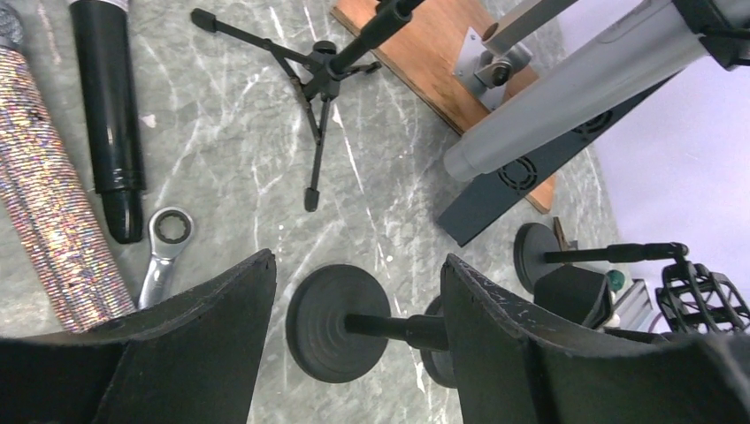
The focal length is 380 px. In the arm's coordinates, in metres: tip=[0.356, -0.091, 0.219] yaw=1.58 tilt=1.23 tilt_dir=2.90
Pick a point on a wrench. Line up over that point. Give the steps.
Wrench: pixel (169, 238)
Going straight down, the gripper lands at: (220, 287)
Offset right in the picture ≈ -0.045 m
Offset up in the picture ≈ 0.033 m
Picture right, in the arm's axes = (cos(yaw), sin(yaw)) = (cos(1.58), sin(1.58)) = (-0.009, 1.000)
Picture up, in the arm's axes = (-sin(yaw), cos(yaw)) = (-1.000, -0.009)
Move = offset right · picture right + offset up · picture up = -0.045 · (-0.009, 1.000) + 0.033 · (-1.000, -0.009) = (-0.033, -0.045) m
Goal = tip + move = (0.356, -0.091) + (-0.033, -0.045) = (0.323, -0.136) m
Length of the move = √((-0.033)² + (-0.045)²) = 0.056 m
Lined up before the move (within 0.02 m)? 0.056 ≥ 0.02, so no
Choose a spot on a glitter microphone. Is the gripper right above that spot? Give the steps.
Glitter microphone: pixel (44, 230)
Going straight down, the gripper lands at: (220, 287)
Offset right in the picture ≈ -0.114 m
Offset up in the picture ≈ 0.024 m
Picture right, in the arm's axes = (cos(yaw), sin(yaw)) = (cos(1.58), sin(1.58)) = (-0.009, 1.000)
Picture up, in the arm's axes = (-sin(yaw), cos(yaw)) = (-1.000, -0.009)
Move = offset right · picture right + offset up · picture up = -0.114 · (-0.009, 1.000) + 0.024 · (-1.000, -0.009) = (-0.023, -0.114) m
Goal = tip + move = (0.356, -0.091) + (-0.023, -0.114) = (0.333, -0.205) m
Length of the move = √((-0.023)² + (-0.114)²) = 0.116 m
Lined up (within 0.02 m)? 0.116 ≥ 0.02, so no
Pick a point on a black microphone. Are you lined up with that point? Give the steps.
Black microphone: pixel (110, 115)
Going straight down, the gripper lands at: (220, 287)
Offset right in the picture ≈ -0.095 m
Offset up in the picture ≈ 0.108 m
Picture right, in the arm's axes = (cos(yaw), sin(yaw)) = (cos(1.58), sin(1.58)) = (-0.009, 1.000)
Picture up, in the arm's axes = (-sin(yaw), cos(yaw)) = (-1.000, -0.009)
Move = offset right · picture right + offset up · picture up = -0.095 · (-0.009, 1.000) + 0.108 · (-1.000, -0.009) = (-0.107, -0.096) m
Goal = tip + move = (0.356, -0.091) + (-0.107, -0.096) = (0.249, -0.187) m
Length of the move = √((-0.107)² + (-0.096)²) = 0.144 m
Lined up (within 0.02 m)? 0.144 ≥ 0.02, so no
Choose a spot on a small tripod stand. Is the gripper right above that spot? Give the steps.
Small tripod stand: pixel (314, 71)
Going straight down, the gripper lands at: (220, 287)
Offset right in the picture ≈ 0.041 m
Offset up in the picture ≈ 0.184 m
Picture right, in the arm's axes = (cos(yaw), sin(yaw)) = (cos(1.58), sin(1.58)) = (-0.009, 1.000)
Picture up, in the arm's axes = (-sin(yaw), cos(yaw)) = (-1.000, -0.009)
Move = offset right · picture right + offset up · picture up = 0.041 · (-0.009, 1.000) + 0.184 · (-1.000, -0.009) = (-0.184, 0.039) m
Goal = tip + move = (0.356, -0.091) + (-0.184, 0.039) = (0.172, -0.052) m
Length of the move = √((-0.184)² + 0.039²) = 0.188 m
Lined up (within 0.02 m)? 0.188 ≥ 0.02, so no
